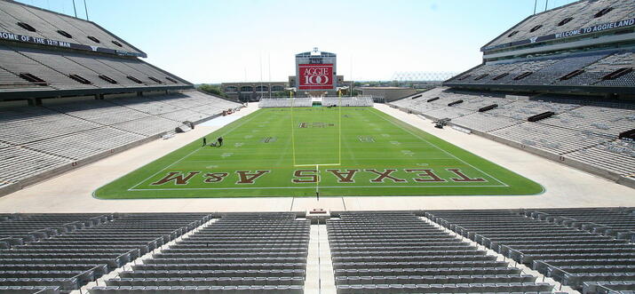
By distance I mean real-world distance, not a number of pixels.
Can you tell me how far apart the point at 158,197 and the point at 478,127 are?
32.5 m

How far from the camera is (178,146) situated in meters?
29.4

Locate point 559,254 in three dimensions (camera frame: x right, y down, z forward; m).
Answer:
(6.10, 2.70, 7.69)

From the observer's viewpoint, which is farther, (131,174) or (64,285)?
(131,174)

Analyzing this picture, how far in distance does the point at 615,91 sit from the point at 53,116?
5249 cm

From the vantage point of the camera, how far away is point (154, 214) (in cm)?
1341

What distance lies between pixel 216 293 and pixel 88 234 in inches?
284

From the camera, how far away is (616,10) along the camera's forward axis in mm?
38531

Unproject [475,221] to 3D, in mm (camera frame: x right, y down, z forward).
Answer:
(6017, 2840, 11625)

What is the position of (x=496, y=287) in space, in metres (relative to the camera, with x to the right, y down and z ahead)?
(3.40, 2.67, 5.82)

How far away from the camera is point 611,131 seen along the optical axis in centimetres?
2378

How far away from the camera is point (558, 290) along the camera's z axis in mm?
6398

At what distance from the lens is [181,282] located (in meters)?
6.35

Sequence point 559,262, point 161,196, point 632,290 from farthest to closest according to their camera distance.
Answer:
point 161,196, point 559,262, point 632,290

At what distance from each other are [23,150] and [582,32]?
59.6 metres

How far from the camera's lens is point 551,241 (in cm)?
889

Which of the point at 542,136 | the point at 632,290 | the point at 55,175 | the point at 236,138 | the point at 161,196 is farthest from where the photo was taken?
the point at 236,138

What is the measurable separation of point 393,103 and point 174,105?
147 feet

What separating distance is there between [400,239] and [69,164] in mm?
23191

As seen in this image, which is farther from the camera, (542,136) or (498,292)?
(542,136)

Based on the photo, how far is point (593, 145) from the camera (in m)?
22.4

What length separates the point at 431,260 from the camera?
306 inches

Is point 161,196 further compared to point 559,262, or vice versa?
point 161,196
